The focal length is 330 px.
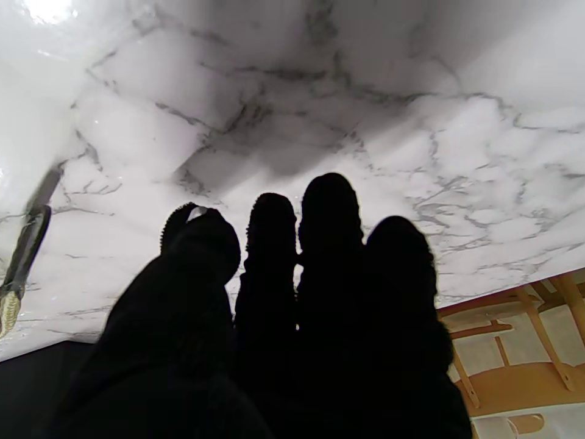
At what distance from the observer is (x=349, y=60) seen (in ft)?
0.340

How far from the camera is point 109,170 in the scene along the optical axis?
0.397 ft

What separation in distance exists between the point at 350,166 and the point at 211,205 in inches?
2.55

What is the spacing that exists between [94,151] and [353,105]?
92 mm

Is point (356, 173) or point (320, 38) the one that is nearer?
point (320, 38)

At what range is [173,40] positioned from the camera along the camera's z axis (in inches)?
3.40

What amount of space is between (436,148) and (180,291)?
125mm

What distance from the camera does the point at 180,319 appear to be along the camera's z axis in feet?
0.210

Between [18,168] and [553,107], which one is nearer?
[18,168]

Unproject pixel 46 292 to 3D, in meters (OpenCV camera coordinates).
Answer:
(-0.161, 0.048, 0.200)

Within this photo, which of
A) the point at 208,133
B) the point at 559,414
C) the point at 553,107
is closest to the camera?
the point at 208,133

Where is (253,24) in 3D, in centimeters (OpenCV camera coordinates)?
(-1.0, -5.1, 8.8)

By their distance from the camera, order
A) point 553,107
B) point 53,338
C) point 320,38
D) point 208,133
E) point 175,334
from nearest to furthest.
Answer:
point 175,334, point 320,38, point 208,133, point 553,107, point 53,338

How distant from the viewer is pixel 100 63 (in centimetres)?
8.7

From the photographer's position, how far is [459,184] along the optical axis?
7.06 inches

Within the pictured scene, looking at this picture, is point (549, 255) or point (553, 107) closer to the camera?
point (553, 107)

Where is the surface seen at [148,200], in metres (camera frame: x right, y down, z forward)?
(-0.064, -0.008, 0.141)

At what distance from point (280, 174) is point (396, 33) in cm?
6.5

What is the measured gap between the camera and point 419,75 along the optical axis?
0.114 meters

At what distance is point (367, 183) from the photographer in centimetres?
16.2

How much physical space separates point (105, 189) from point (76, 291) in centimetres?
12.1

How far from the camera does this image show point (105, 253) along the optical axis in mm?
173

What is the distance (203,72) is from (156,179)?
53mm
